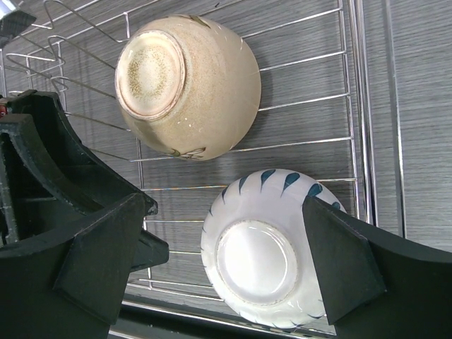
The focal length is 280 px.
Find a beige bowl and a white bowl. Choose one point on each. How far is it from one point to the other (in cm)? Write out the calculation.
Beige bowl: at (187, 79), depth: about 17.0 cm
White bowl: at (256, 256), depth: about 16.5 cm
Gap across the image: about 11.5 cm
Depth gap = 17.0 - 16.5 = 0.5 cm
Straight-line distance = sqrt(gap across the image^2 + depth gap^2) = sqrt(11.5^2 + 0.5^2) = 11.5 cm
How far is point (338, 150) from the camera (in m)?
0.216
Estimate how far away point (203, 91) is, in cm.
17.2
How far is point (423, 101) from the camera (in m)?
0.191
